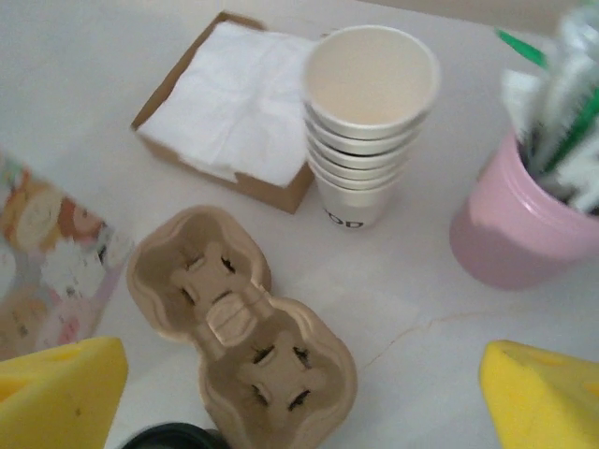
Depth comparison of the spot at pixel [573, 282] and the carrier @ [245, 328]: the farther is the spot at pixel [573, 282].
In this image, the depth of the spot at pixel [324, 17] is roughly 53.3 cm.
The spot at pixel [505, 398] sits 8.4 cm from the camera.
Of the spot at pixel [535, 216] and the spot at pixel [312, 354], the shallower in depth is the spot at pixel [535, 216].
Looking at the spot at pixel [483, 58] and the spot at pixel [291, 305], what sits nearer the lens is the spot at pixel [291, 305].
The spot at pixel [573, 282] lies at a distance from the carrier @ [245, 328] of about 31.4 cm.
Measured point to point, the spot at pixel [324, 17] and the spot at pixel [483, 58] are 22.8 cm apart.
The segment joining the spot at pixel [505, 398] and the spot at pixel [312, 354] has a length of 21.8 cm.
